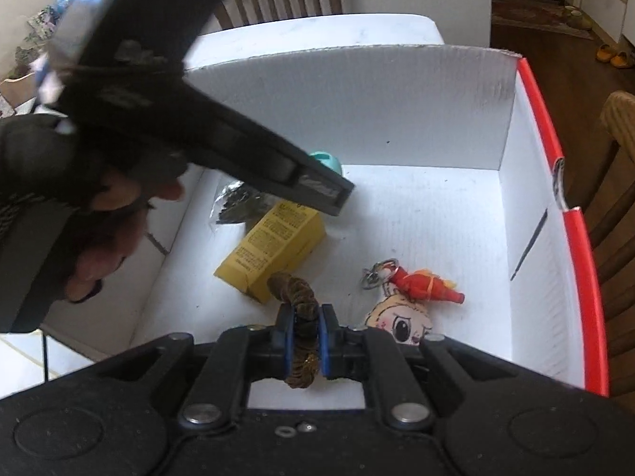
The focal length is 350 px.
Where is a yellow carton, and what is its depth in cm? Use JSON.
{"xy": [287, 234], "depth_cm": 22.8}
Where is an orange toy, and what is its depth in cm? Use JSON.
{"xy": [418, 286], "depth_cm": 19.3}
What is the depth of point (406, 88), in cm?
21.9
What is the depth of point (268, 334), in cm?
9.9
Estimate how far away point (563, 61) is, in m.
1.46
